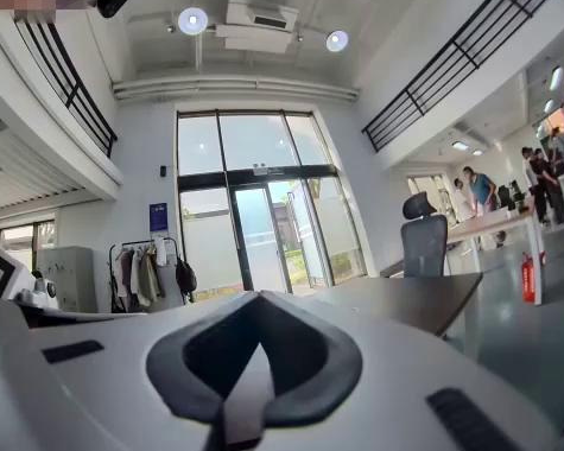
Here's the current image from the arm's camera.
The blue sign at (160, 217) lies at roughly 243.7 cm from the camera.
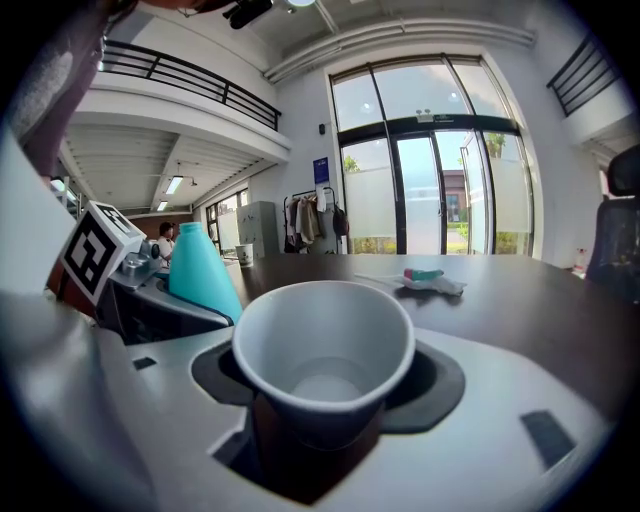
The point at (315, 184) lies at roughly 263.7 cm from the camera.
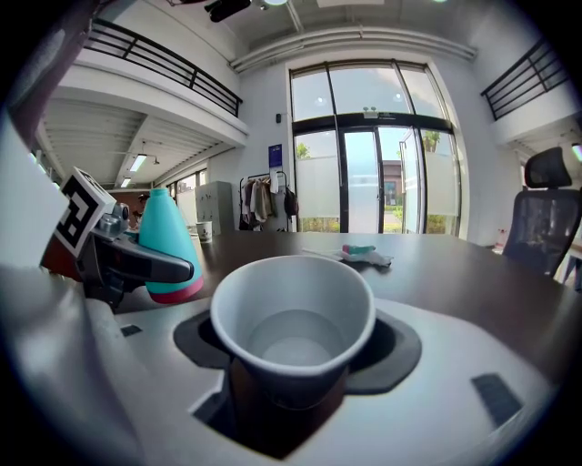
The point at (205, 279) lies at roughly 23.1 cm from the camera.
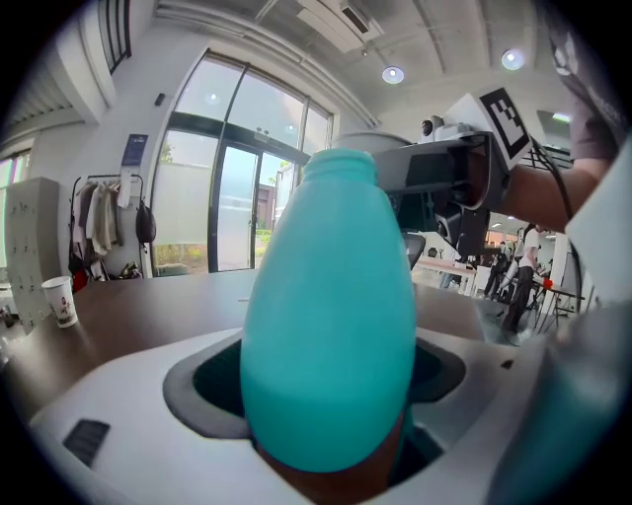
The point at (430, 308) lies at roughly 36.5 cm from the camera.
